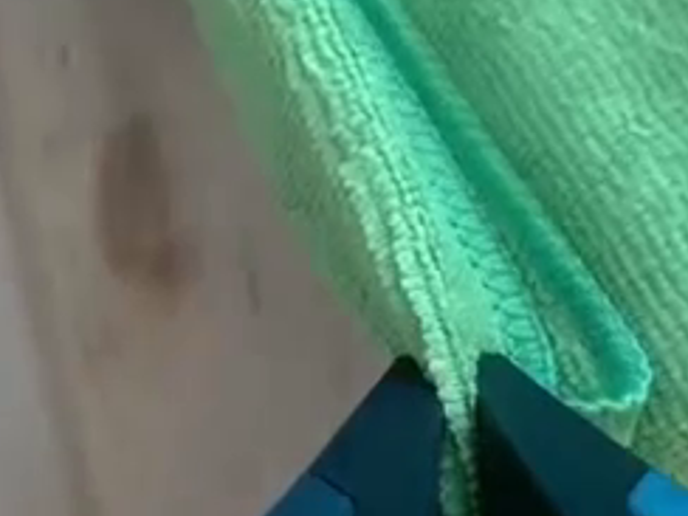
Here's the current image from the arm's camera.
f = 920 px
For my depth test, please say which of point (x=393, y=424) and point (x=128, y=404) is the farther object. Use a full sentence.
Looking at point (x=393, y=424) and point (x=128, y=404), the one further back is point (x=128, y=404).
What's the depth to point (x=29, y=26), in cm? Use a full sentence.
Relative to the camera, point (x=29, y=26) sits at a depth of 18.3 cm.
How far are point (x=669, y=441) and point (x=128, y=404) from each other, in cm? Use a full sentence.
The vector from point (x=669, y=441) to point (x=128, y=404) has a length of 9.3 cm.
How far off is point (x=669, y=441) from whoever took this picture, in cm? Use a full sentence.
Relative to the camera, point (x=669, y=441) sits at a depth of 11.2 cm.
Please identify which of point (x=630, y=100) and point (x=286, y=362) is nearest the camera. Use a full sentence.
Measured from the camera, the closer of point (x=630, y=100) and point (x=286, y=362) is point (x=630, y=100).
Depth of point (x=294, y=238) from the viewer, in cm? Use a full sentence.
From where the picture was taken, point (x=294, y=238) is about 14.8 cm away.
